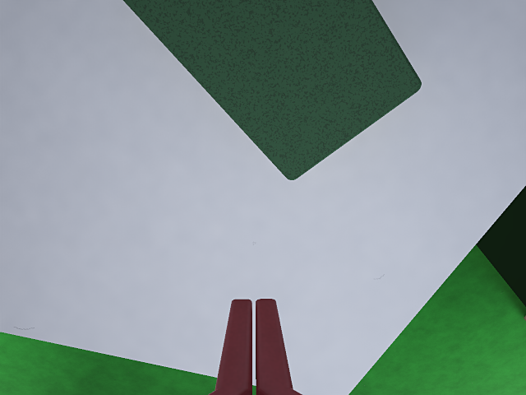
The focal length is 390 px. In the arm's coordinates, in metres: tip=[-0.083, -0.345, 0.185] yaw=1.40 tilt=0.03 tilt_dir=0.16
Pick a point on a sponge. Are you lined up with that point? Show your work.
Sponge: at (288, 68)
Spot straight below the gripper: (250, 141)
Offset right in the picture ≈ 0.014 m
Offset up in the picture ≈ 0.038 m
Picture right, in the arm's axes = (cos(yaw), sin(yaw)) = (cos(1.40), sin(1.40)) = (0.170, 0.985)
Picture up, in the arm's axes = (-sin(yaw), cos(yaw)) = (-0.985, 0.170)
Move = offset right × picture right + offset up × picture up = 0.014 × (0.170, 0.985) + 0.038 × (-0.985, 0.170) = (-0.035, 0.020) m
Target = tip + move = (-0.083, -0.345) + (-0.035, 0.020) = (-0.118, -0.325) m
Length of the move = √((-0.035)² + 0.020²) = 0.040 m
Lined up (within 0.02 m)? 0.040 ≥ 0.02, so no
